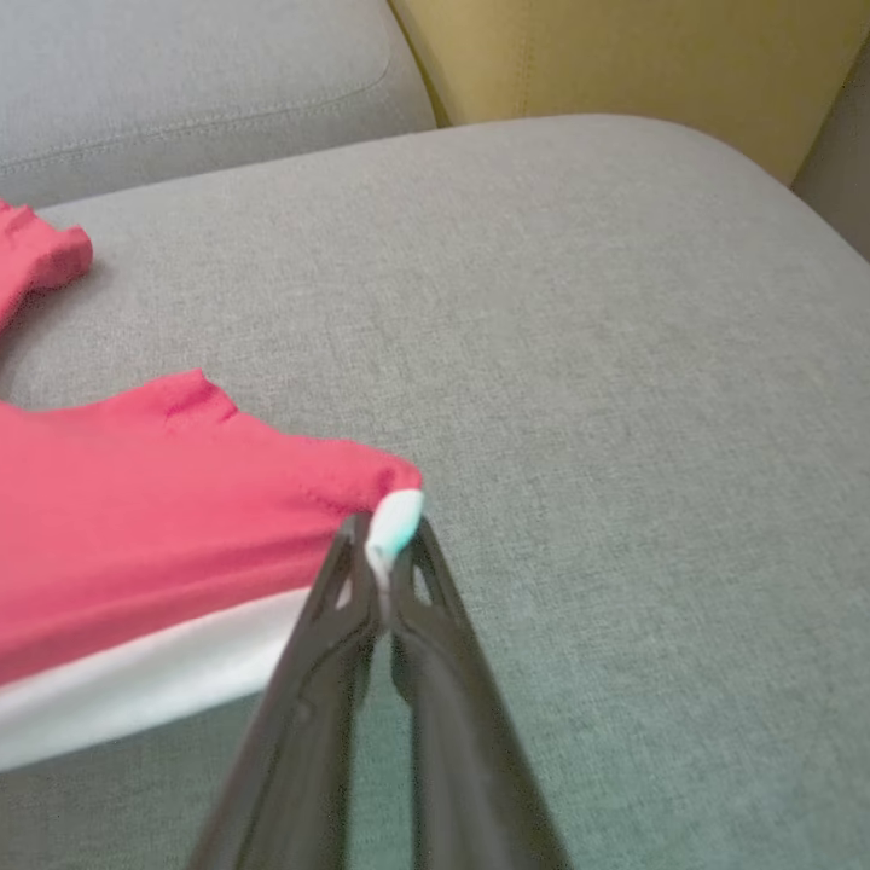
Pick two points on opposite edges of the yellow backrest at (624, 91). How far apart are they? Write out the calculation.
True size ≈ 32.6 cm
Opposite edges: (431, 91), (837, 91)
Apparent size = 837 − 431 = 406 px
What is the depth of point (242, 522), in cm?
17.4
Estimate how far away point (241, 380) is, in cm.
23.2
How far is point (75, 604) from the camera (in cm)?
16.5
